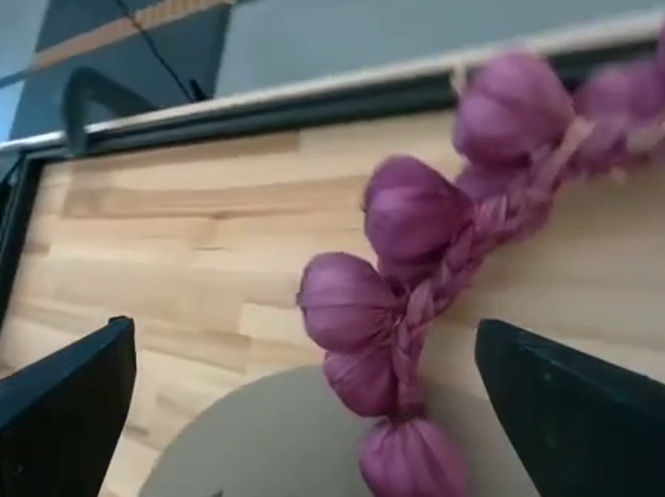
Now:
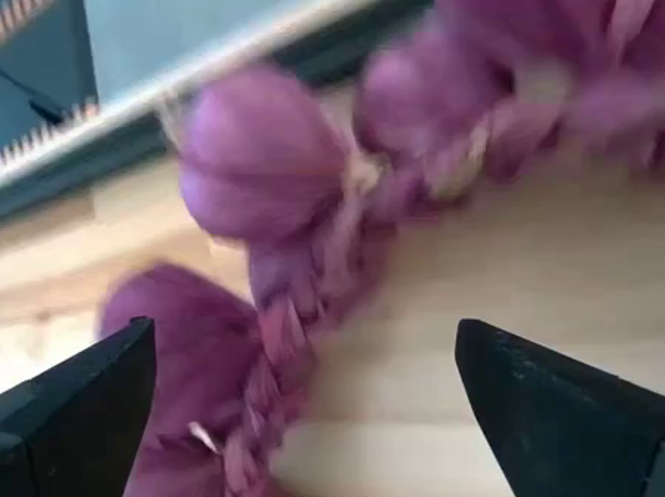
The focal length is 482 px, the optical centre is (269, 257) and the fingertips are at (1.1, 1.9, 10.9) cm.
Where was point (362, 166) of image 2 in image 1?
[580, 125]
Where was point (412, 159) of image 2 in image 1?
[618, 125]
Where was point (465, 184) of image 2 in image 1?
[652, 145]
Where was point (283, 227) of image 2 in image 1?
[520, 148]
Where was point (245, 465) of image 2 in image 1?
[425, 304]
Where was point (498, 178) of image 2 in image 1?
out of view
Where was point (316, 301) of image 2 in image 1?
[522, 202]
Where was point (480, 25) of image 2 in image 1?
out of view
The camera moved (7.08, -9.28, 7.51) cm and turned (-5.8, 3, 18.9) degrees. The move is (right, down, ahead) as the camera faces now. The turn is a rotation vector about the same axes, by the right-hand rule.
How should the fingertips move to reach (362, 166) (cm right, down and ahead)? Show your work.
Same point in image 1: (580, 125)
Lens distortion: small
With the camera's turn undone = (580, 125) rotated by (5.8, -3, -18.9) degrees = (491, -16)
Disparity in y = -16 - 166 = -182 px
Pixels from centre = -16 - 257 = -273 px
Depth = (focal length * move down - pixels from centre * move ahead) / disparity = (482 * (-9.28) - (-273) * 7.51) / (-182) = (-4472.96 - (-2050.23)) / (-182) = -2422.73 / (-182) = 13.3 cm
Right of the camera = (x - centre x) * depth / focal length = (362 - 269) * 13.3 / 482 = 2.6 cm
Down from the camera = (y - centre y) * depth / focal length = (166 - 257) * 13.3 / 482 = -2.5 cm
Offset = (right, down, depth) - fingertips = (2.6, -2.5, 13.3) - (1.1, 1.9, 10.9) = (1.5, -4.4, 2.4) cm
Would the fingertips close on that exact spot? no
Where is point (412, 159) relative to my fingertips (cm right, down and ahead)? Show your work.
Same point in image 1: (618, 125)
Lens distortion: small
With the camera's turn undone = (618, 125) rotated by (5.8, -3, -18.9) degrees = (526, -28)
Disparity in y = -28 - 159 = -187 px
Pixels from centre = -28 - 257 = -285 px
Depth = (focal length * move down - pixels from centre * move ahead) / disparity = (482 * (-9.28) - (-285) * 7.51) / (-187) = (-4472.96 - (-2140.35)) / (-187) = -2332.61 / (-187) = 12.5 cm
Right of the camera = (x - centre x) * depth / focal length = (412 - 269) * 12.5 / 482 = 3.7 cm
Down from the camera = (y - centre y) * depth / focal length = (159 - 257) * 12.5 / 482 = -2.5 cm
Offset = (right, down, depth) - fingertips = (3.7, -2.5, 12.5) - (1.1, 1.9, 10.9) = (2.6, -4.4, 1.6) cm
Would the fingertips close on that exact spot? no
